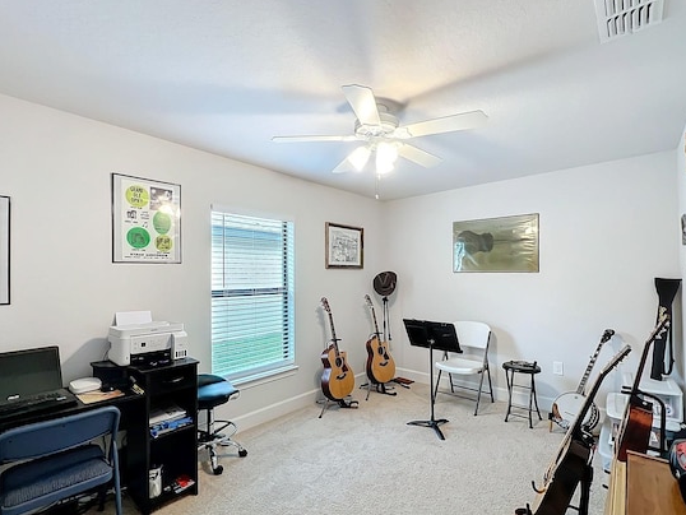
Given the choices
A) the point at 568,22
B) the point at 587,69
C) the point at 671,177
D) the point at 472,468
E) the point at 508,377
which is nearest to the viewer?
the point at 568,22

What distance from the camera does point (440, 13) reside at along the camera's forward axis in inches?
56.7

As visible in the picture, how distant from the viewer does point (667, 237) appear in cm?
312

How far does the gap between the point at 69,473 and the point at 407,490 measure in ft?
6.28

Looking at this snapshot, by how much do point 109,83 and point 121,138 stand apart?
69cm

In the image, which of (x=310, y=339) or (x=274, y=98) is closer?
(x=274, y=98)

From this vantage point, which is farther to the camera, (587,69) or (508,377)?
(508,377)

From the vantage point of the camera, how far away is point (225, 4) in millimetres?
1401

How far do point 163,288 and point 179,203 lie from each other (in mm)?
681

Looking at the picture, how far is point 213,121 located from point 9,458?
6.81 feet

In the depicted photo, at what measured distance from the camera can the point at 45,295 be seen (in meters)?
2.22

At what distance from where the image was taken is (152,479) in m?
2.16

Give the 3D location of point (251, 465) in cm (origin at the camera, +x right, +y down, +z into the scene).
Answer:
(-67, 153, 262)

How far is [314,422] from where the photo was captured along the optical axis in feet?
11.2

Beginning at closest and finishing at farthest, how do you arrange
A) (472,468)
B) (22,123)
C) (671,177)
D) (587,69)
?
(587,69), (22,123), (472,468), (671,177)

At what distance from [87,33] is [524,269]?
3.93m

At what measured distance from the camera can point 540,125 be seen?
253 cm

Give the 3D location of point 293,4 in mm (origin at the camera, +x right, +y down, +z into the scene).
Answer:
(-184, -946, 1401)

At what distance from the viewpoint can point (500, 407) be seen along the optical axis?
3775 mm

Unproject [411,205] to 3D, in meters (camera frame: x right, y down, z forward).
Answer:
(0.90, -0.67, 4.83)

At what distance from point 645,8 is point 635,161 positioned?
2.37 metres

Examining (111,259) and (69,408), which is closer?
(69,408)

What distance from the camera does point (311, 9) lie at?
1.43 metres
